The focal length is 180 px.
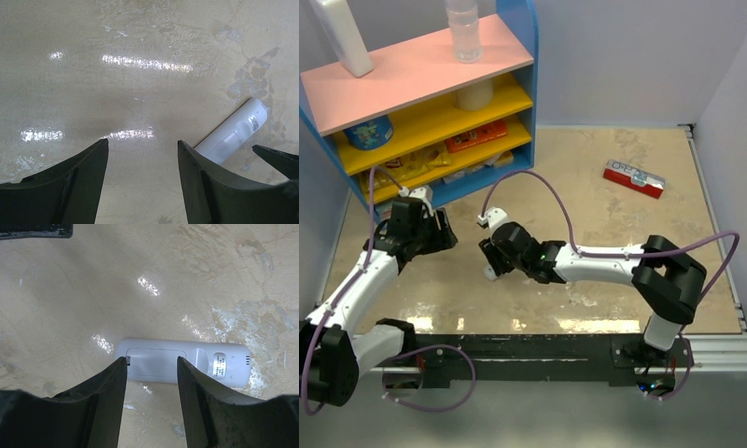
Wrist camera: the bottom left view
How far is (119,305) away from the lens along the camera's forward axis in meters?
0.210

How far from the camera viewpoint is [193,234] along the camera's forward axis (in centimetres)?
20.3

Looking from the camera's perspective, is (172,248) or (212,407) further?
(172,248)

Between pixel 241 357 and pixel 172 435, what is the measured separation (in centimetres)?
11.6

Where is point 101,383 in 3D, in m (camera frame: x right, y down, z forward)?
(-0.025, 0.022, 0.090)

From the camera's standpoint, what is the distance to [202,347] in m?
0.186

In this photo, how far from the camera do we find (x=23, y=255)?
0.716 ft

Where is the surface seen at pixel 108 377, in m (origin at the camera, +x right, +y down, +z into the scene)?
(-0.024, 0.021, 0.098)

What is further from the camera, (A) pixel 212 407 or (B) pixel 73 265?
(B) pixel 73 265

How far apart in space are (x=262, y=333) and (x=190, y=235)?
135 mm

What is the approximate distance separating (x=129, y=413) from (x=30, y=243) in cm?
23.4

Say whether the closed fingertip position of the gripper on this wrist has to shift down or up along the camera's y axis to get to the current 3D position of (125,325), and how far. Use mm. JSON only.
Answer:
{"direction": "up", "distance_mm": 33}

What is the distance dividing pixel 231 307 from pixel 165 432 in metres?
0.158

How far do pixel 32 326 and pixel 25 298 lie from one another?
35 mm

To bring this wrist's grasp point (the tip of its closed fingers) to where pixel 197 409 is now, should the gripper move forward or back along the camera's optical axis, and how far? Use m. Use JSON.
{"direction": "back", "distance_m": 0.070}

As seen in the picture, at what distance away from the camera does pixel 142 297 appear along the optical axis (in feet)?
0.683

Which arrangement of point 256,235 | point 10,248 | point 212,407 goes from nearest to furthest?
point 212,407 < point 256,235 < point 10,248

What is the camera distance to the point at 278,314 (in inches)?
7.78

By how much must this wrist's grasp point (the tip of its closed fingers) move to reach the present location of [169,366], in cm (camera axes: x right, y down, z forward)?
(1.8, 1.0, 3.7)

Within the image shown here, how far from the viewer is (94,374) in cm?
21.3

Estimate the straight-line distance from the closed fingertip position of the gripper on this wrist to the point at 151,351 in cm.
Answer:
3.8

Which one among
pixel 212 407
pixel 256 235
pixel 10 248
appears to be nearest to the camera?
pixel 212 407

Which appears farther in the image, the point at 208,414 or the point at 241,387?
the point at 241,387

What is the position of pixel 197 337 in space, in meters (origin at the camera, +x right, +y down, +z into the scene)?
(0.049, -0.001, 0.204)

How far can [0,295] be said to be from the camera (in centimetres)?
22.1

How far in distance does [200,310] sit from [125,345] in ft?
0.297

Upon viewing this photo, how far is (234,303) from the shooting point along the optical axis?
20.1 cm
